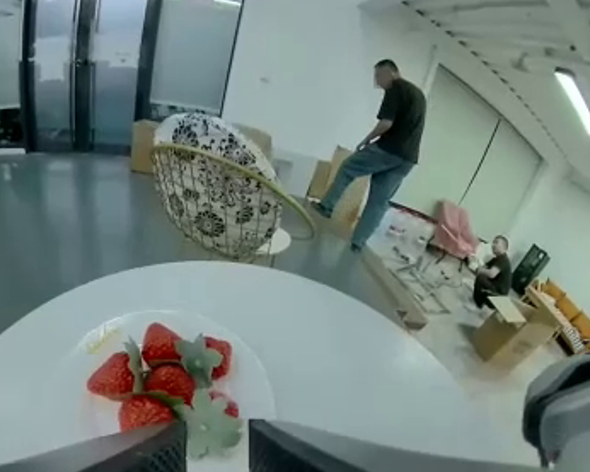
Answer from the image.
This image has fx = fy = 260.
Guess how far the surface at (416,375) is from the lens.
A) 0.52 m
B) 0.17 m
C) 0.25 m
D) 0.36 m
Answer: C
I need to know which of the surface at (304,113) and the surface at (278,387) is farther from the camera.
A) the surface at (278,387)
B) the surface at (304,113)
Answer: B
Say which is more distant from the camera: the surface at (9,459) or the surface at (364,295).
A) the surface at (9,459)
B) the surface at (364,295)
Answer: B
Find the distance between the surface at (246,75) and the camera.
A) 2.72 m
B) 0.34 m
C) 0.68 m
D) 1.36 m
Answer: A
